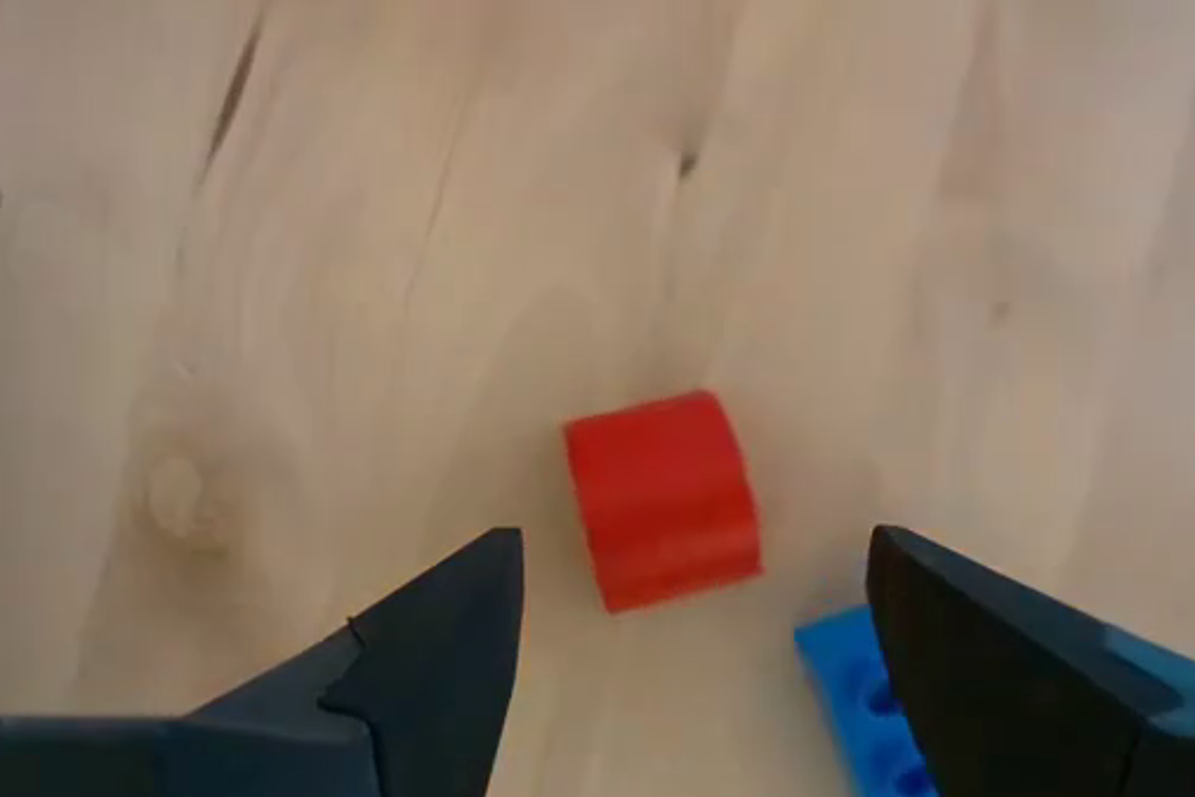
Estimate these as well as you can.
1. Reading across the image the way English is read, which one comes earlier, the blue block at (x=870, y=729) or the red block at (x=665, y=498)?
the red block
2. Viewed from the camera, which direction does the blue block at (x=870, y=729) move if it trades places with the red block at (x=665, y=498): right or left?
left
